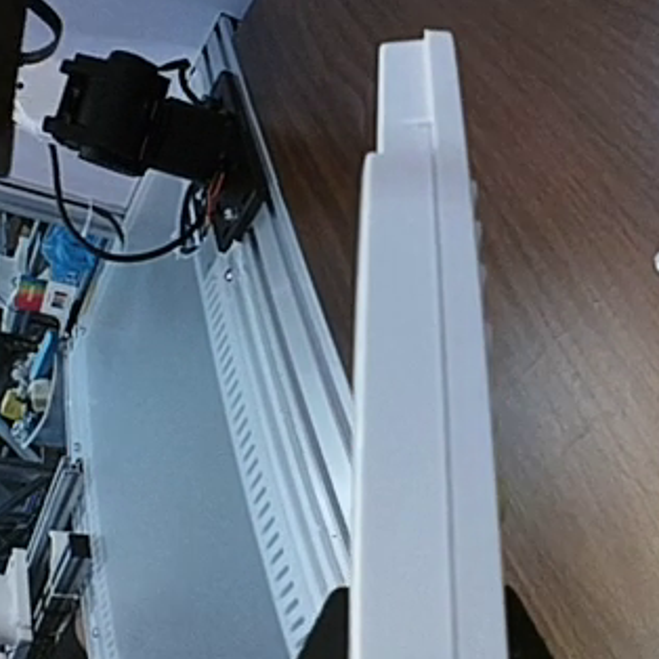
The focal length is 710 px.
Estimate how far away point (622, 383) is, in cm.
24.6
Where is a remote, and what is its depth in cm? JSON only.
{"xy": [412, 370], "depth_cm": 7.7}
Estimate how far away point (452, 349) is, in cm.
7.9
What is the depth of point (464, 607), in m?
0.060
